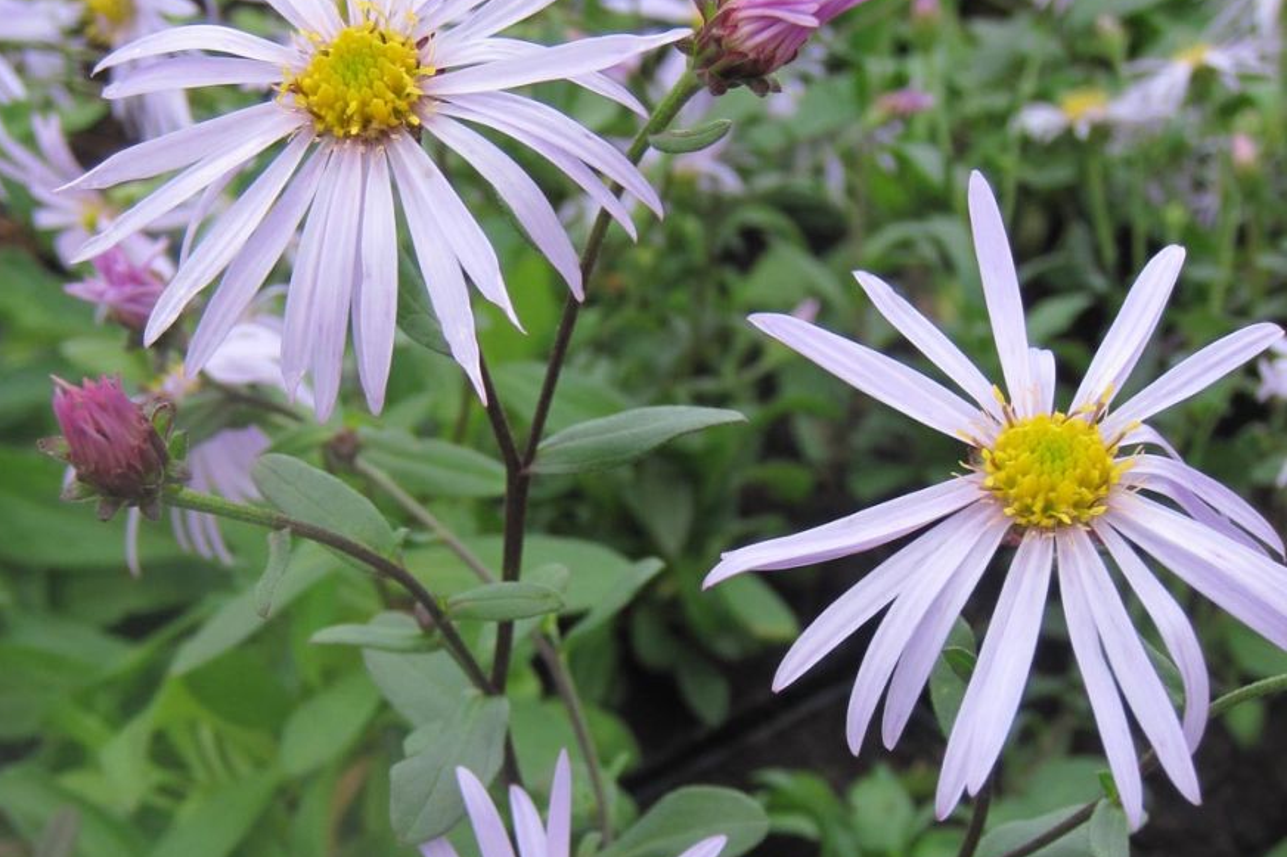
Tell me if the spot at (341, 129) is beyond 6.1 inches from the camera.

Yes.

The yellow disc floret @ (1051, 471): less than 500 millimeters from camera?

Yes.

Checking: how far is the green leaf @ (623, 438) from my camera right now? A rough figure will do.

Roughly 21 centimeters.

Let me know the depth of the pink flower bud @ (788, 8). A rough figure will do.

Depth: 19 centimeters.

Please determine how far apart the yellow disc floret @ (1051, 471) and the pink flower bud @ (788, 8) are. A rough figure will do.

The distance is about 4 centimeters.

